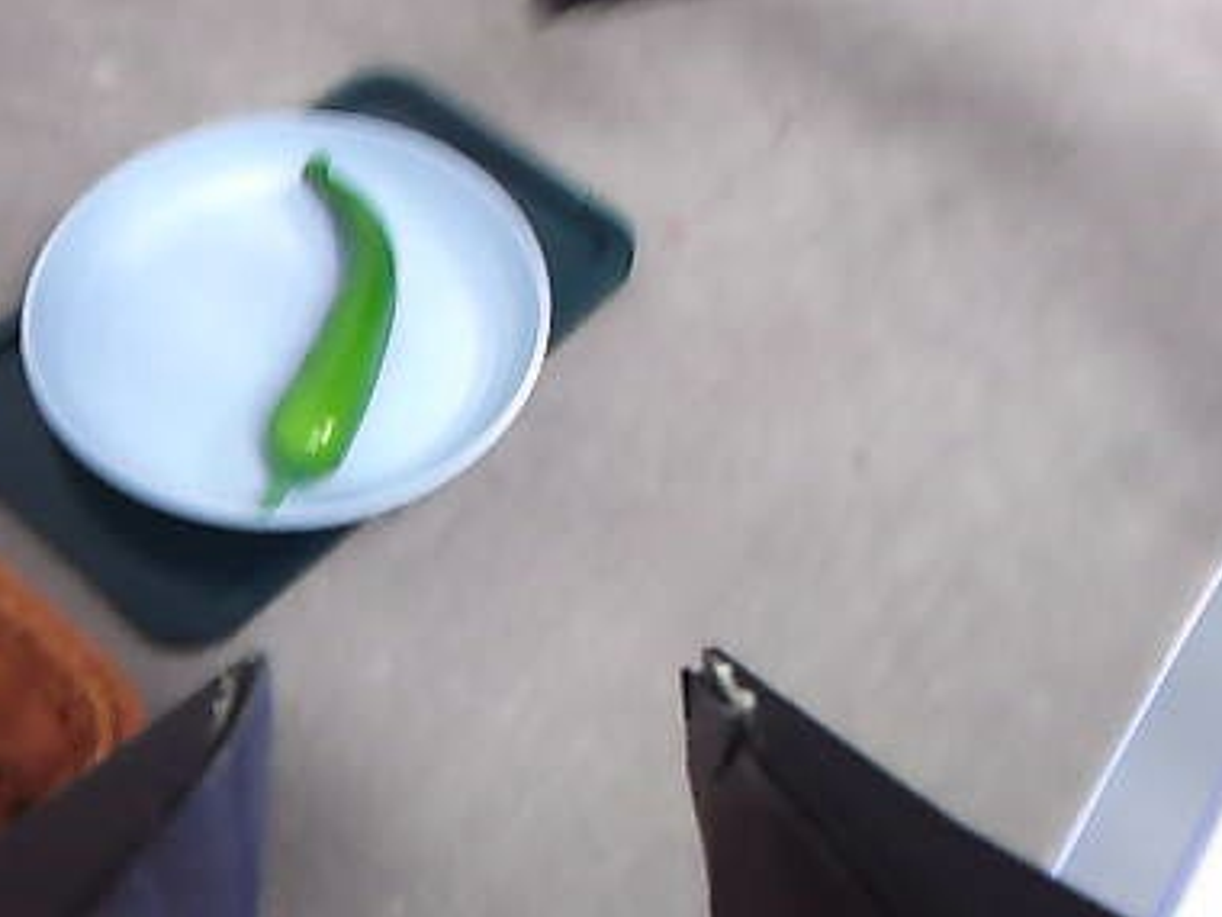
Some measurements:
the plate width, estimated: 8.1 inches
